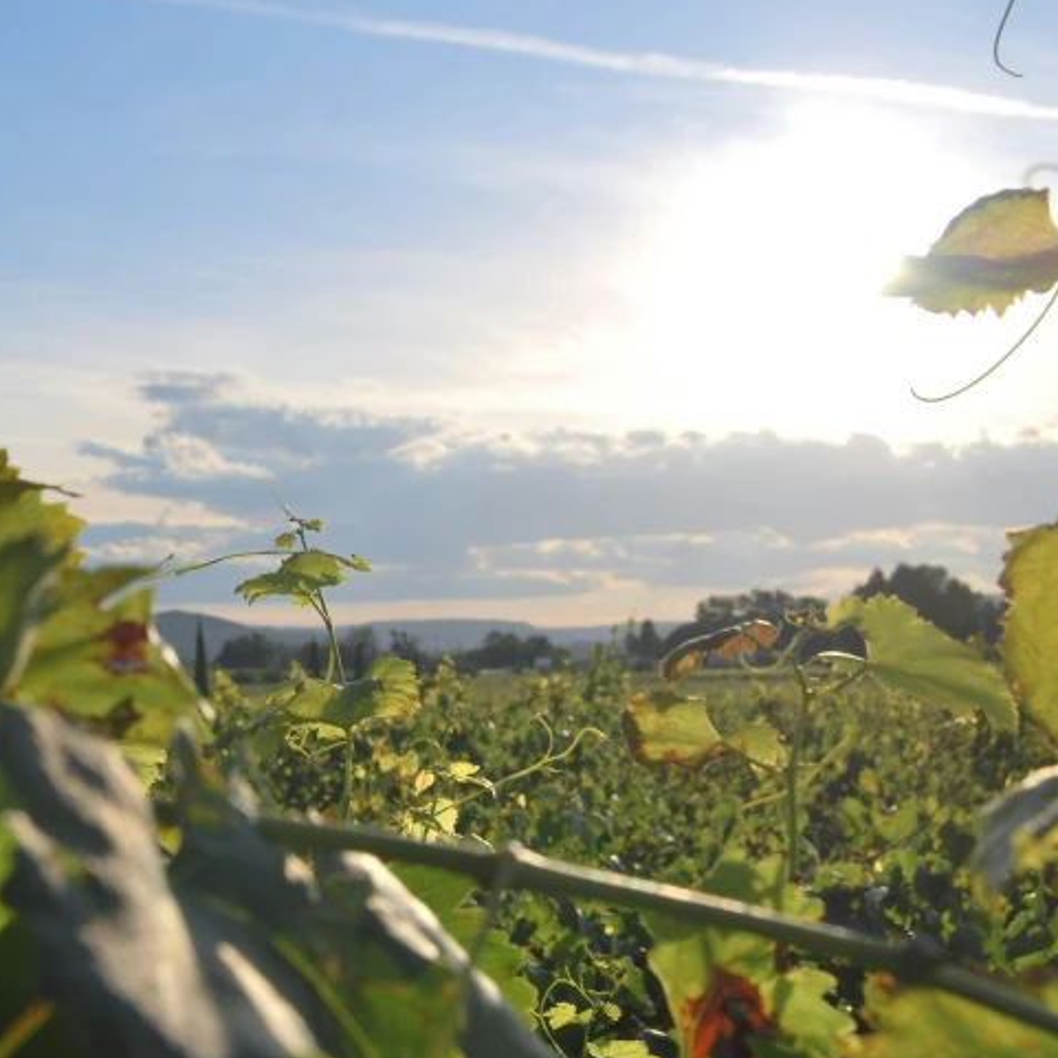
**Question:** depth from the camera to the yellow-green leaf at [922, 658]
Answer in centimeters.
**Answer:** 95.9 centimetres

